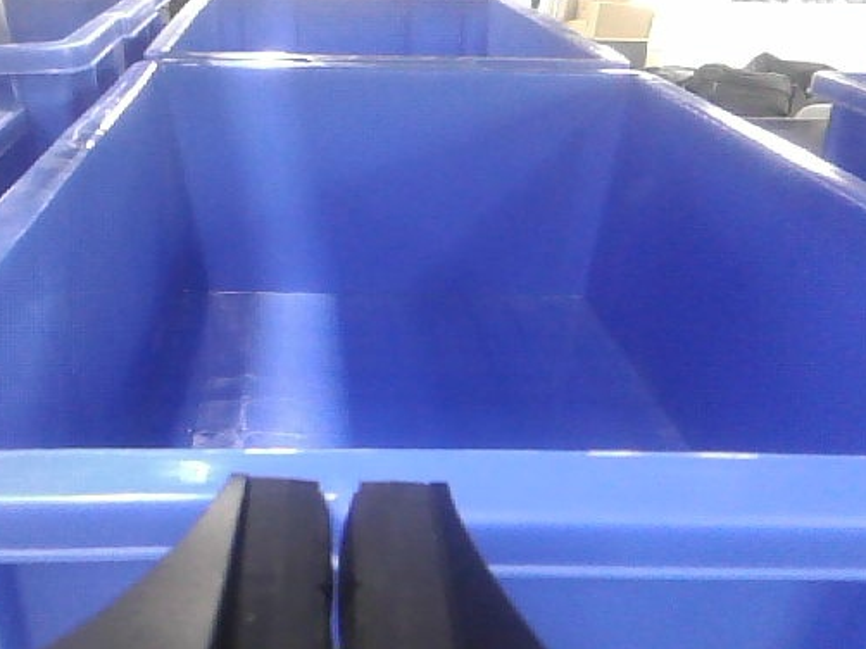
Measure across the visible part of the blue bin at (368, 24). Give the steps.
Actual size ≈ 34.4 cm
Edges: (172, 22), (567, 28)
Apparent size = √((567 - 172)² + (28 - 22)²) = 395 px
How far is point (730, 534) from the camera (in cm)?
16.7
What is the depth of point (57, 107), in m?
0.492
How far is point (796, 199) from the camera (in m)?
0.386
